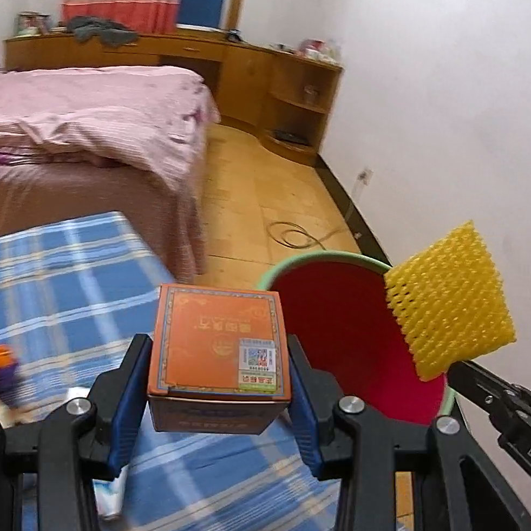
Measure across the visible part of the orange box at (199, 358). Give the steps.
True size ≈ 4.3 cm
Edges: (151, 357), (288, 361)
Apparent size = sqrt((288 - 151)^2 + (361 - 357)^2) = 137 px
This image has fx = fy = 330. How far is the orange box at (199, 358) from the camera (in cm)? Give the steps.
Depth = focal length * true size / apparent size = 330 * 4.3 / 137 = 10.4 cm
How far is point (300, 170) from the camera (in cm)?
231.2
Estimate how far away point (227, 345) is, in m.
0.102
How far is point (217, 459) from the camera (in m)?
0.202
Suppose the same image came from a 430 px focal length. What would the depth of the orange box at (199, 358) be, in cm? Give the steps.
Depth = focal length * true size / apparent size = 430 * 4.3 / 137 = 13.5 cm
